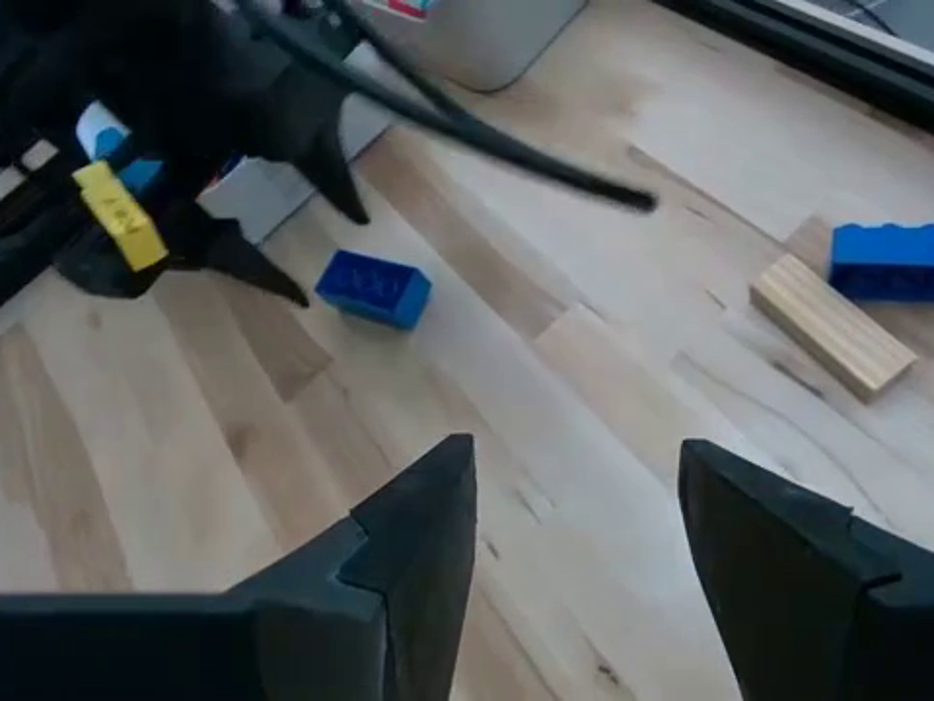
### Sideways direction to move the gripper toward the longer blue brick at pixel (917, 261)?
right

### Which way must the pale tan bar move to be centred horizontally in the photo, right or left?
left

